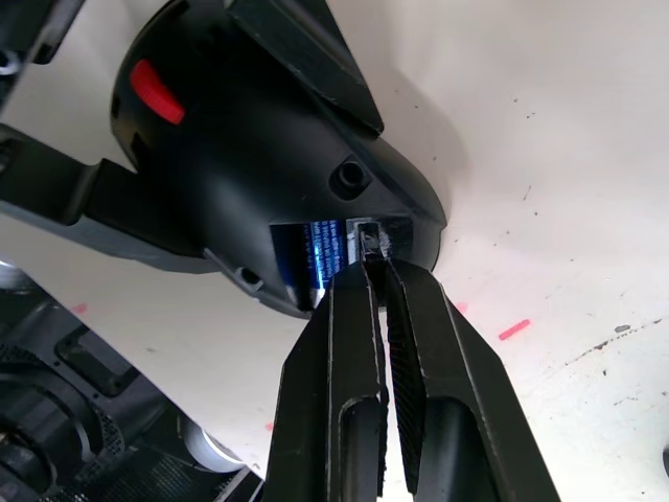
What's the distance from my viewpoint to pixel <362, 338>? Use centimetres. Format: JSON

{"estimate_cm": 6.8}

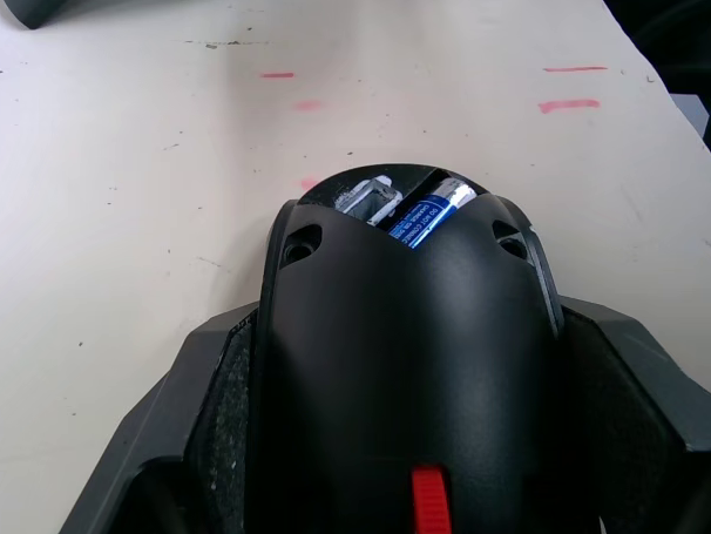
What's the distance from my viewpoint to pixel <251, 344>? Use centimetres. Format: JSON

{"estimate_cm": 8.4}

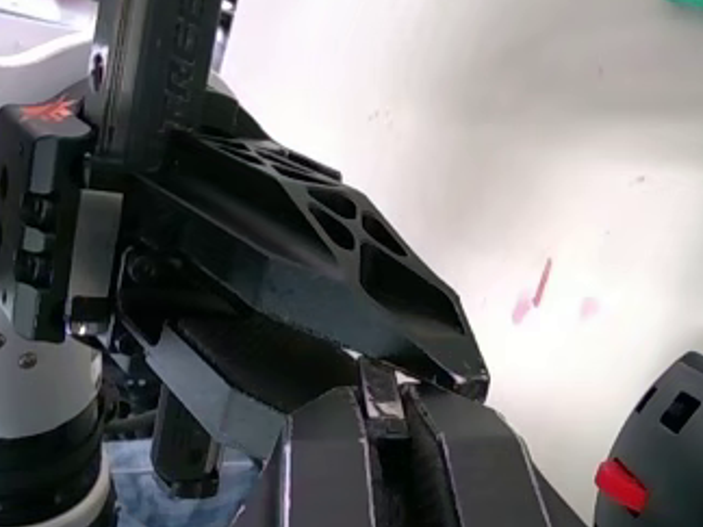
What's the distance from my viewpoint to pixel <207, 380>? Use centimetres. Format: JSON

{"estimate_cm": 13.8}

